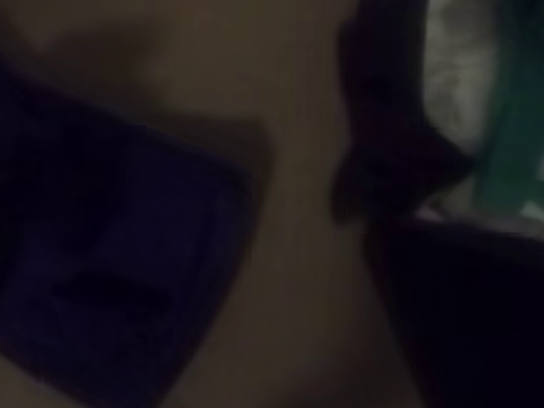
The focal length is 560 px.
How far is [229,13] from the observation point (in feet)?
1.23

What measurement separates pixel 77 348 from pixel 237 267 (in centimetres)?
10.6

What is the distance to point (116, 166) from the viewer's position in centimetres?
32.3

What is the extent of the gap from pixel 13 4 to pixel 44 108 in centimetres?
10.7

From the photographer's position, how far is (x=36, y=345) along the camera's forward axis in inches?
11.91

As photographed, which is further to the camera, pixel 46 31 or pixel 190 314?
pixel 46 31

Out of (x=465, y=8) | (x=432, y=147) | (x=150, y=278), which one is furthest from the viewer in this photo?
(x=150, y=278)

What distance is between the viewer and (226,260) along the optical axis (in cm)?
31.2

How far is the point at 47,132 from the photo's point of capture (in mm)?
330

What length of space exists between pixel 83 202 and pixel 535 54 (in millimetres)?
250

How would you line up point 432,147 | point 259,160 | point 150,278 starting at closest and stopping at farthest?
point 432,147
point 150,278
point 259,160

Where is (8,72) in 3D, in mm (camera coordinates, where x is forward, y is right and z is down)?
(346, -181, -86)

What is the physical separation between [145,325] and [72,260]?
56 mm

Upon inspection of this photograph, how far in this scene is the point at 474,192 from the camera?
24.2 cm

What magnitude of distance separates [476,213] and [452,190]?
0.02 m

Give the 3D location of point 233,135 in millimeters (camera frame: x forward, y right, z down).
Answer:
(353, -25, -43)

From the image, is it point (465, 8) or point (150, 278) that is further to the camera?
point (150, 278)

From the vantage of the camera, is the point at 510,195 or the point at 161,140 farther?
the point at 161,140

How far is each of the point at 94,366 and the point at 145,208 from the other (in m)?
0.10

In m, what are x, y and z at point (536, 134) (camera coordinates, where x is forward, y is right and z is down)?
(0.210, 0.109, -0.024)

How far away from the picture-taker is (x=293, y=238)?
33.9 cm

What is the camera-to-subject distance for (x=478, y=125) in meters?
0.23

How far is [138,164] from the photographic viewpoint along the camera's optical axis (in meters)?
0.32
